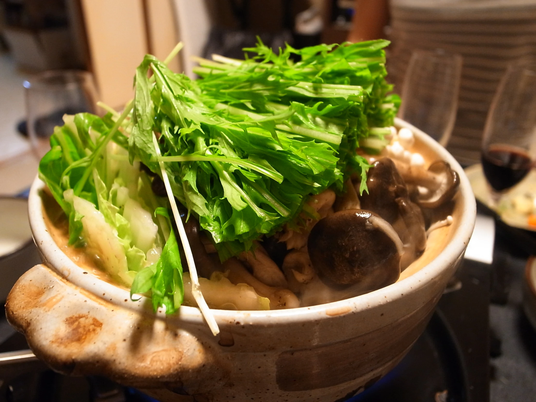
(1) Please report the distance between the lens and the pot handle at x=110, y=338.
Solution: ~9.9 in
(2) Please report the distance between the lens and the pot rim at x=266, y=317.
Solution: ~9.9 in
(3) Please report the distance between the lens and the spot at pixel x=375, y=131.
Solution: ~14.3 in
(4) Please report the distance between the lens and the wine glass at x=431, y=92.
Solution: ~24.1 in
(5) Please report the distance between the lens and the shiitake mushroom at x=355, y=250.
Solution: ~11.5 in
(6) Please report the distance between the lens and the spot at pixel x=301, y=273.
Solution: ~12.4 in
